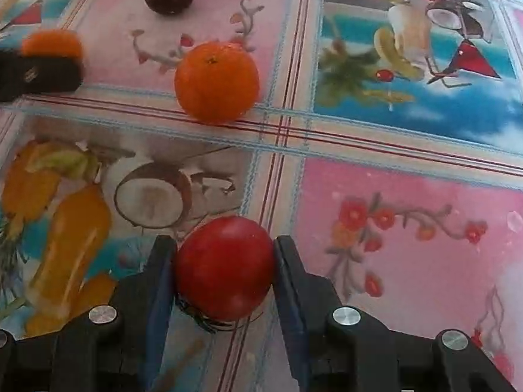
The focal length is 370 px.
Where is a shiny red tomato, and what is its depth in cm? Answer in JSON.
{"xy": [224, 265], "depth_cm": 10.4}
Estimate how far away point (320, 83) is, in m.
0.17
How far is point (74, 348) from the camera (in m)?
0.06
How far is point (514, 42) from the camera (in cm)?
17.0
